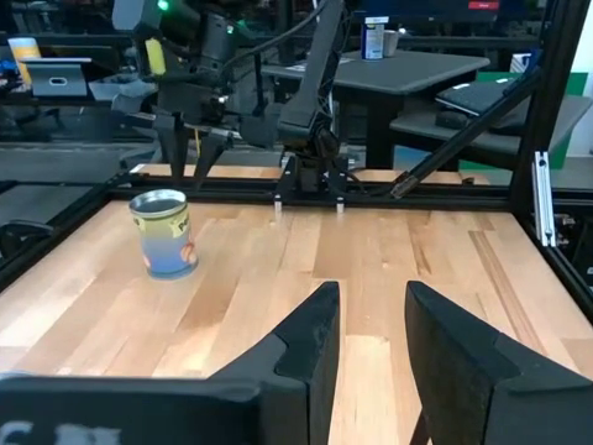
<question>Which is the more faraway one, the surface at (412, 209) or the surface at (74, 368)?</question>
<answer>surface at (412, 209)</answer>
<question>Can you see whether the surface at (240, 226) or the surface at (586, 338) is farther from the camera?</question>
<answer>surface at (240, 226)</answer>
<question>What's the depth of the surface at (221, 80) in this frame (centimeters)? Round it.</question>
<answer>46</answer>
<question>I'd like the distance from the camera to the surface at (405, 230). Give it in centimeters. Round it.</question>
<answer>63</answer>
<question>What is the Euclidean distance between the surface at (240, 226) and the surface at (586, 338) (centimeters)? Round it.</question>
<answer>49</answer>
